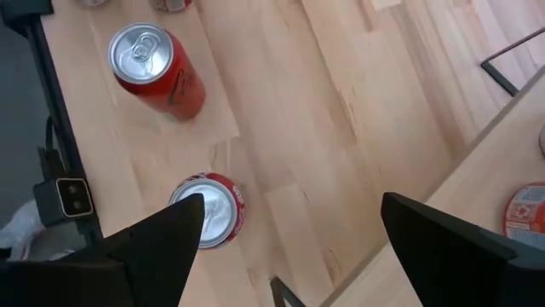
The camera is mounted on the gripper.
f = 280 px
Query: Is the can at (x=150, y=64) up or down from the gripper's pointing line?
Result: up
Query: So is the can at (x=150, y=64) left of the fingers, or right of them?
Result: left
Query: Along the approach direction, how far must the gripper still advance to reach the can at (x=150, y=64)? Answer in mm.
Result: 147 millimeters
